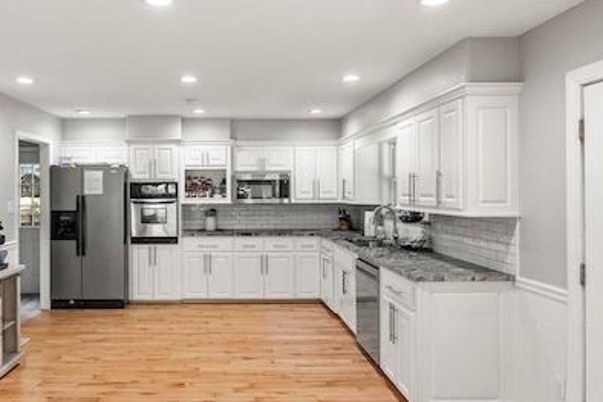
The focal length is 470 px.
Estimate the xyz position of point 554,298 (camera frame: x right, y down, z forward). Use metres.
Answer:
(1.43, 0.56, 2.97)

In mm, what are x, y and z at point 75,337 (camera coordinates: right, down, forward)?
(-2365, 1431, 4616)

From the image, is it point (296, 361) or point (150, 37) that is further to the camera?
point (296, 361)

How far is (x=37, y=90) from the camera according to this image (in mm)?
4380

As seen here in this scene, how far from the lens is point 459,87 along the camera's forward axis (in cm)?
329

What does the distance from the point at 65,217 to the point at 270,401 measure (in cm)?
382

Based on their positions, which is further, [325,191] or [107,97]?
[325,191]

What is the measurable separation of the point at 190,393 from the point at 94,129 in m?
4.26

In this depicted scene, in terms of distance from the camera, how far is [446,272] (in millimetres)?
3336

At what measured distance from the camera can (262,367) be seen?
4.02 meters

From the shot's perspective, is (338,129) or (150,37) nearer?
(150,37)

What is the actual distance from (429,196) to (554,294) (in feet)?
3.68

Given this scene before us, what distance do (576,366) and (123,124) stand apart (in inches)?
223

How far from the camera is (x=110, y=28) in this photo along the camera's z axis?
9.00 ft

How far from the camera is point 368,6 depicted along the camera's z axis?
104 inches

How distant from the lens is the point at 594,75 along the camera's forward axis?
8.72ft

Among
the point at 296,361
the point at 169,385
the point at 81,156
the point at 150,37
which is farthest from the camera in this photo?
the point at 81,156

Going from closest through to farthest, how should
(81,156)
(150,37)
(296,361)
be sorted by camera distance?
(150,37), (296,361), (81,156)

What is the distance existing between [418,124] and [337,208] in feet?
10.6

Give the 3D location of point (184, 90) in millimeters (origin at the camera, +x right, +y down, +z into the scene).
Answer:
(-1207, -1132, 4649)

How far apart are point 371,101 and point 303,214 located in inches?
86.8

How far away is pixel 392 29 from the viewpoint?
3.05 metres

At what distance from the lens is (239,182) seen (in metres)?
6.70
